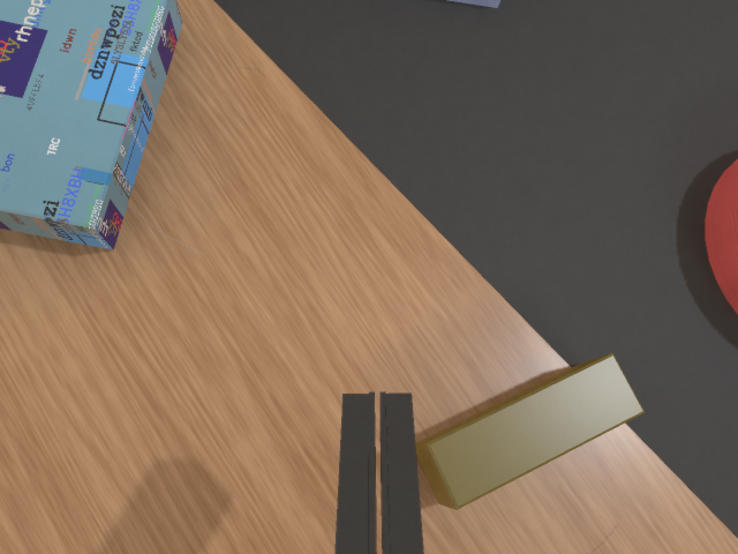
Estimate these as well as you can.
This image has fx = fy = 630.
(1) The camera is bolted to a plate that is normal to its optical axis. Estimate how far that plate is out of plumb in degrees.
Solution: 73 deg.
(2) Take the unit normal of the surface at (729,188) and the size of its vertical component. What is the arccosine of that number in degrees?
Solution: 90 deg.
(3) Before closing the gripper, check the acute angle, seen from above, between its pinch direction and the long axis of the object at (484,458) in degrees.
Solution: 24 deg.
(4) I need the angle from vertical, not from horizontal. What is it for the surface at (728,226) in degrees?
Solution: 0 deg.
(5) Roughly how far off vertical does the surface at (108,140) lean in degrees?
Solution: 90 deg.
